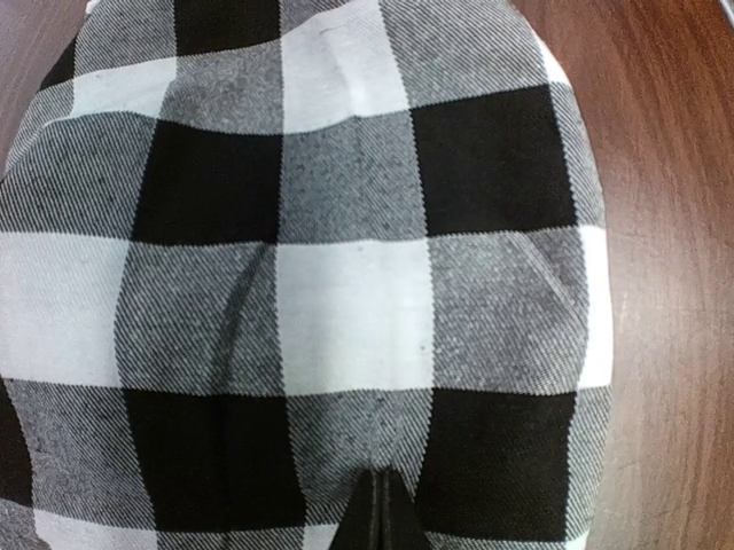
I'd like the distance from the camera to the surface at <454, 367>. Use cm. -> Looks like 8.8 cm.
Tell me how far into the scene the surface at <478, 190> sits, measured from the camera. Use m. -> The camera is 0.092 m from the surface at <478, 190>.
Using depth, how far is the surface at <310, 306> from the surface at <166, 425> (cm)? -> 4.3 cm or so.
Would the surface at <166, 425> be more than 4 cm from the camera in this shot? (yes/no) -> yes
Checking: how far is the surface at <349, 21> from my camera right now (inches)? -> Approximately 3.7 in.
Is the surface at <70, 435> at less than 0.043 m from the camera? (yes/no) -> no
